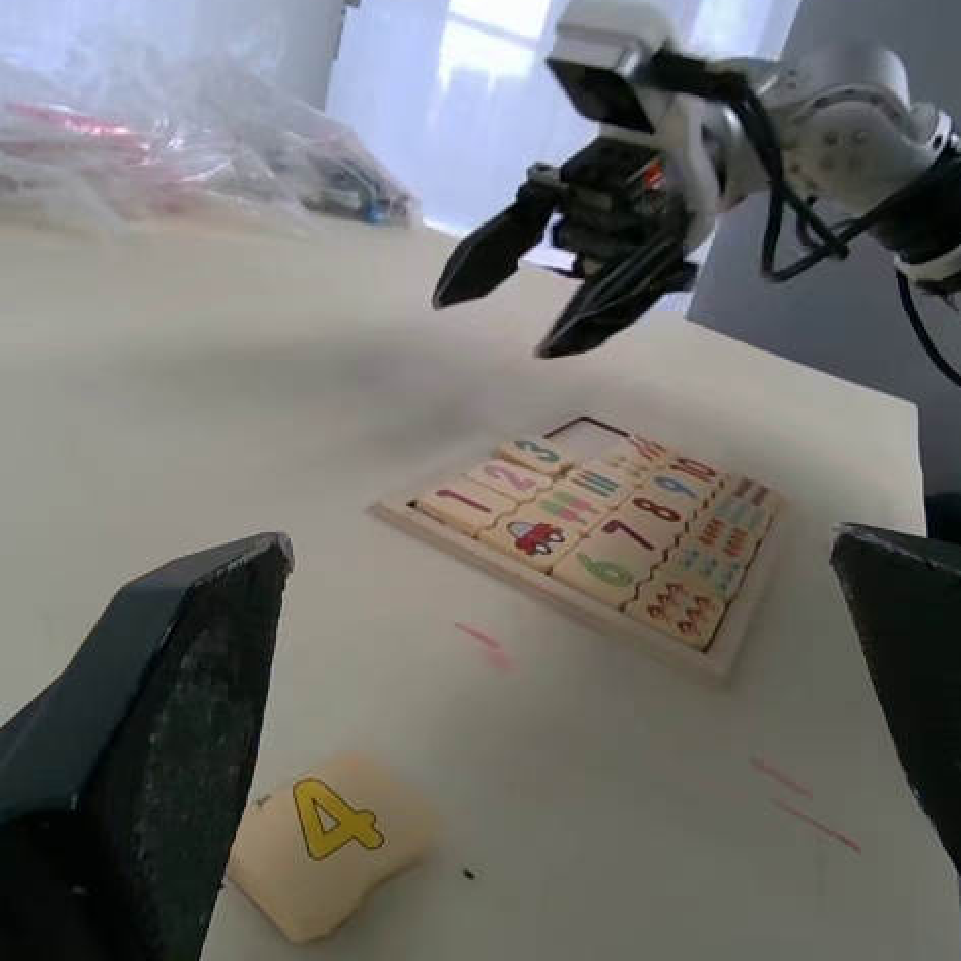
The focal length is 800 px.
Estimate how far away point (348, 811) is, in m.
0.152
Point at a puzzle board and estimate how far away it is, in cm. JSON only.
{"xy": [653, 543], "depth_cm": 29.7}
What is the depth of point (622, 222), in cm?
32.7
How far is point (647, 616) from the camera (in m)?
0.249
